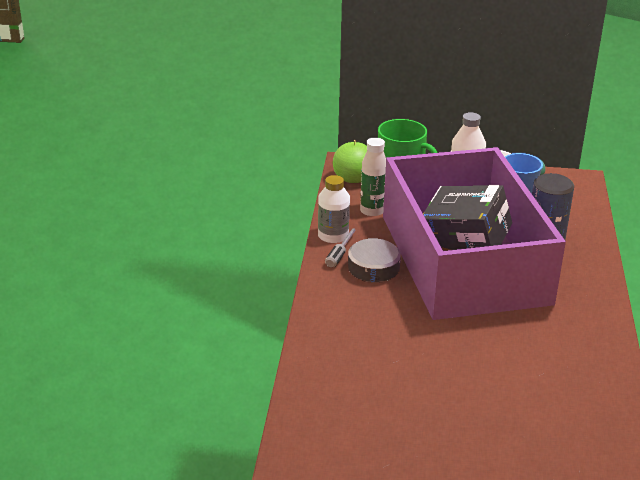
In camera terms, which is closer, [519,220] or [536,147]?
[519,220]

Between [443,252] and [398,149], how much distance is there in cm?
41.6

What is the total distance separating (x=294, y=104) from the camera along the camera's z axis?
13.516 feet

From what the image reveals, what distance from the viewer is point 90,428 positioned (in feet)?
8.63

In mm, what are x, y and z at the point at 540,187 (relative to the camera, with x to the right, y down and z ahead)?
(359, -86, 1749)

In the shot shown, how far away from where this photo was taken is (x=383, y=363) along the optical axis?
156.2 cm

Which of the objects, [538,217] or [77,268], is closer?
[538,217]

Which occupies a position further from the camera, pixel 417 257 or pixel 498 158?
pixel 498 158

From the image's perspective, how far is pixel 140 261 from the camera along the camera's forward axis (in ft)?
10.60

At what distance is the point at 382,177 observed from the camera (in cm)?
185.7

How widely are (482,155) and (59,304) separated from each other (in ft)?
5.26

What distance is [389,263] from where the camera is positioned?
5.625 ft

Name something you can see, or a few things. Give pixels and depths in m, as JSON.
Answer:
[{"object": "bottle", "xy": [333, 211], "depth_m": 1.788}, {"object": "can", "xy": [374, 260], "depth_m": 1.720}]

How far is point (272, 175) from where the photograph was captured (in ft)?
12.03

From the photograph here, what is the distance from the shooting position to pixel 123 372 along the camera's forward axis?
110.51 inches

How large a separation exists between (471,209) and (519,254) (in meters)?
0.11

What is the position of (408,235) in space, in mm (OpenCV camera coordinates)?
(143, -7, 1738)

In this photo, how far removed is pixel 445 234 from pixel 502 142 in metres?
0.78
